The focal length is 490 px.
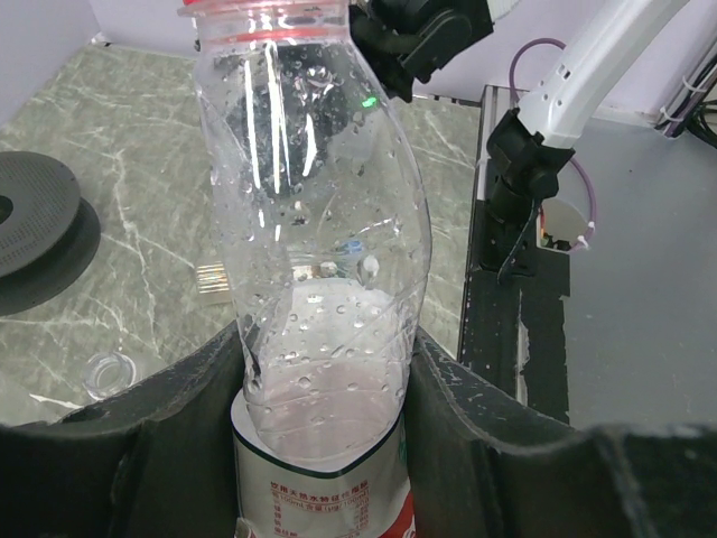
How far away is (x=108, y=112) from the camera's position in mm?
744

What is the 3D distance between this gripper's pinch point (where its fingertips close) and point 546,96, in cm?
45.0

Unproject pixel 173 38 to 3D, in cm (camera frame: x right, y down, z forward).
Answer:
(-33.6, -41.7, 86.8)

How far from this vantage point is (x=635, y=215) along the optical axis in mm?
674

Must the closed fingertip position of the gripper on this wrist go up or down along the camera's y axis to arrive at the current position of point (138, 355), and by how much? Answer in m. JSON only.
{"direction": "down", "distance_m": 0.075}

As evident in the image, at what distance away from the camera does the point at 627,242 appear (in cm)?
64.4

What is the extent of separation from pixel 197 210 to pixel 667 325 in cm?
60.1

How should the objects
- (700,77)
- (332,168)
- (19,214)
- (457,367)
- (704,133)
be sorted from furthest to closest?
(704,133) > (700,77) > (19,214) > (457,367) > (332,168)

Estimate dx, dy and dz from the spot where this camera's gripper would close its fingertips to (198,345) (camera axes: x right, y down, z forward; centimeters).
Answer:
(-16.7, 6.6, 37.9)

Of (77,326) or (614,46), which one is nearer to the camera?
(614,46)

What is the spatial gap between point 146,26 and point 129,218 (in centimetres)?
44.4

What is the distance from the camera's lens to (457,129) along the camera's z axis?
766 mm

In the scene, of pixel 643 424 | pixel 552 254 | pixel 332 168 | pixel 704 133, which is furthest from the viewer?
pixel 704 133

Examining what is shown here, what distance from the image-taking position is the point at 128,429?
2.43 inches

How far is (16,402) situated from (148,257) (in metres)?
0.26

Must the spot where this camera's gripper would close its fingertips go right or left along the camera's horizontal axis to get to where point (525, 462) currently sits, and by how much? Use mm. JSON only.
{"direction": "right", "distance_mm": 24}

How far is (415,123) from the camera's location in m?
0.77

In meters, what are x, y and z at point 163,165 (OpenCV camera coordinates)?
(-0.278, -0.148, 0.684)

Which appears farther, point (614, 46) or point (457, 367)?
point (614, 46)

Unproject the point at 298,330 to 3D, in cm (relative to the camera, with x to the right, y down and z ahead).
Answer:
(-1.1, 1.1, 8.7)

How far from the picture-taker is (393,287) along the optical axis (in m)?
0.09

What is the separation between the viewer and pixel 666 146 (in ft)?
2.50

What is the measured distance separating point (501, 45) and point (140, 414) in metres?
0.84

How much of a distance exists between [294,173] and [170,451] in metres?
0.05

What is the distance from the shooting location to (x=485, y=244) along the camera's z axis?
617mm

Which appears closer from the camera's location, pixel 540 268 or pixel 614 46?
pixel 614 46

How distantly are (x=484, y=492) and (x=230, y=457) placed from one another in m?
0.07
